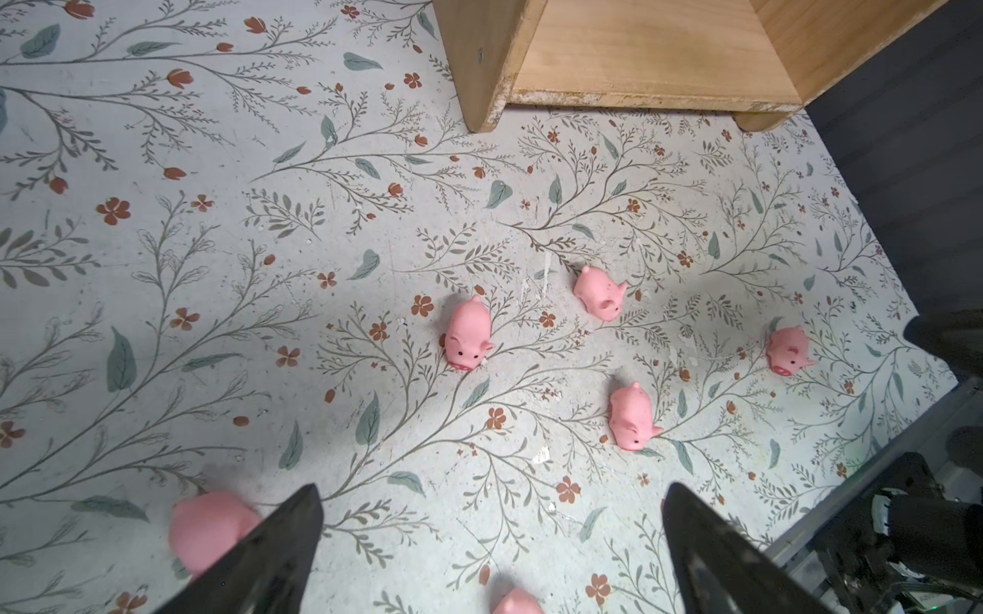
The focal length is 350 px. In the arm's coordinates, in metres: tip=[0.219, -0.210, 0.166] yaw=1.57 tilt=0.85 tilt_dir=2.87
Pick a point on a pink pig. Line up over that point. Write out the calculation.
Pink pig: pixel (469, 346)
Spot straight below the gripper: (420, 467)
Gap right in the image: about 0.025 m
Gap up in the image: about 0.073 m
Image right, in the arm's axes = (cos(yaw), sin(yaw)) = (cos(1.57), sin(1.57)) = (0.001, 1.000)
Image up, in the arm's axes = (-sin(yaw), cos(yaw)) = (-1.000, 0.001)
Move = gap right * image right + gap up * image up = 0.025 * (0.001, 1.000) + 0.073 * (-1.000, 0.001) = (-0.073, 0.025) m
Goal = tip + move = (0.219, -0.210) + (-0.073, 0.025) = (0.146, -0.185) m
Length of the move = sqrt((-0.073)^2 + 0.025^2) = 0.077 m
Already lined up (within 0.02 m)? 0.077 >= 0.02, so no
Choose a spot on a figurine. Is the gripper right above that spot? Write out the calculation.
Figurine: pixel (790, 342)
Spot straight below the gripper: (420, 467)
Gap right in the image: about 0.354 m
Gap up in the image: about 0.100 m
Image right, in the arm's axes = (cos(yaw), sin(yaw)) = (cos(1.57), sin(1.57)) = (0.001, 1.000)
Image up, in the arm's axes = (-sin(yaw), cos(yaw)) = (-1.000, 0.001)
Move = gap right * image right + gap up * image up = 0.354 * (0.001, 1.000) + 0.100 * (-1.000, 0.001) = (-0.100, 0.354) m
Goal = tip + move = (0.219, -0.210) + (-0.100, 0.354) = (0.119, 0.144) m
Length of the move = sqrt((-0.100)^2 + 0.354^2) = 0.368 m
Lined up (within 0.02 m)? 0.368 >= 0.02, so no
